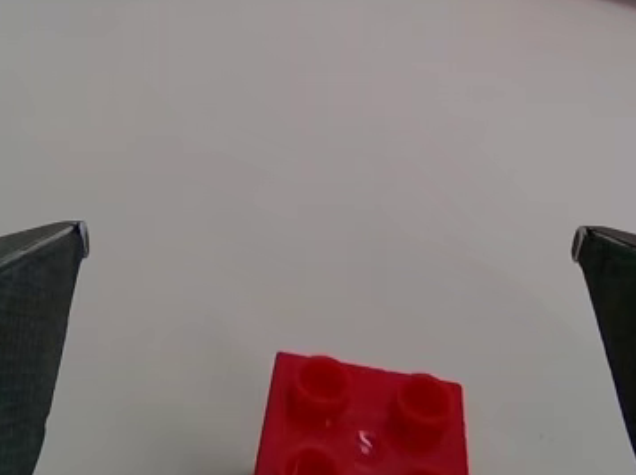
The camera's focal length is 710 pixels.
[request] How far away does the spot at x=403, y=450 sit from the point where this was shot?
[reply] 11.3 centimetres
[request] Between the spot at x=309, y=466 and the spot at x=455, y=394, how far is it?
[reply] 2.7 centimetres
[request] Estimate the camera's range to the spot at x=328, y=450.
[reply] 10.7 centimetres
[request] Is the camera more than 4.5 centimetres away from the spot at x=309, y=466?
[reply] Yes
